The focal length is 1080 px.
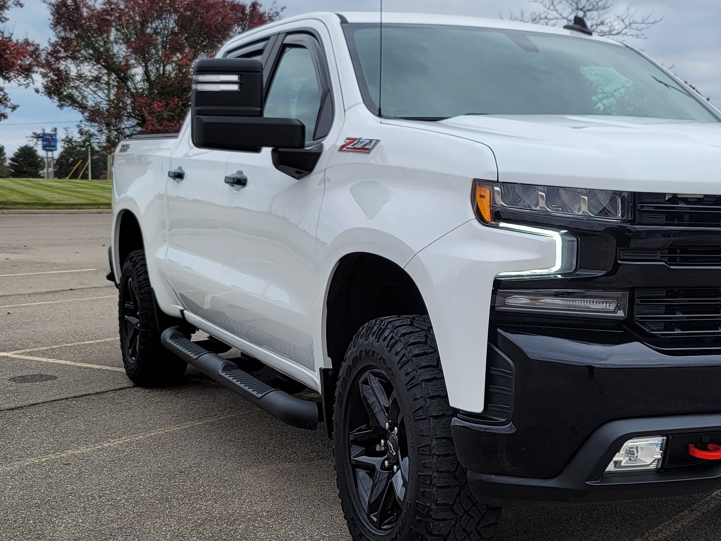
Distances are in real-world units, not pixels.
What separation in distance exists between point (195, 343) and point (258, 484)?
125cm

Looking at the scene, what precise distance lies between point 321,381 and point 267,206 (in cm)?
81

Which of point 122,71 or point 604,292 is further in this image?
point 122,71

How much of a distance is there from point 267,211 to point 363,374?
43.4 inches

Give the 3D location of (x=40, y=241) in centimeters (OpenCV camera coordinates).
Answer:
(-581, -54, 2062)

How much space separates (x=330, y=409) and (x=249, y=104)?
1.14m

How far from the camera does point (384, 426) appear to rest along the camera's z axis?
11.5 feet

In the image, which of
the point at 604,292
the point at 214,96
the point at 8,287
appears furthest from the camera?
the point at 8,287

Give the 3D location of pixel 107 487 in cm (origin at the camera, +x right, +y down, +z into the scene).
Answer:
(-105, 91, 469)

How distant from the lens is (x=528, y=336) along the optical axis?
2870 millimetres

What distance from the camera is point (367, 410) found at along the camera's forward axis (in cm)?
362

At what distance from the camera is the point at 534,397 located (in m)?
2.85

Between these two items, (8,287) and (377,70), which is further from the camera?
(8,287)

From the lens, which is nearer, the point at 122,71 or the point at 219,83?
the point at 219,83

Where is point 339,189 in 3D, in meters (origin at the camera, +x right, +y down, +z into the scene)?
(-0.07, -0.28, 3.81)

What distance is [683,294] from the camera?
9.41 ft

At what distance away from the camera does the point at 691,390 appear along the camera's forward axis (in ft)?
9.21

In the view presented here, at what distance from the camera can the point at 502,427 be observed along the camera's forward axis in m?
2.93

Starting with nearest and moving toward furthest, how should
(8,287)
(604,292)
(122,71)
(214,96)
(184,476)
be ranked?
(604,292)
(214,96)
(184,476)
(8,287)
(122,71)

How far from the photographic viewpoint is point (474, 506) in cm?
324

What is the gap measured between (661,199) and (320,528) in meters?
1.93

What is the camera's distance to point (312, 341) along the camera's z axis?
4.04m

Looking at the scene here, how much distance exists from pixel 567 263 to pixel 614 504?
1839mm
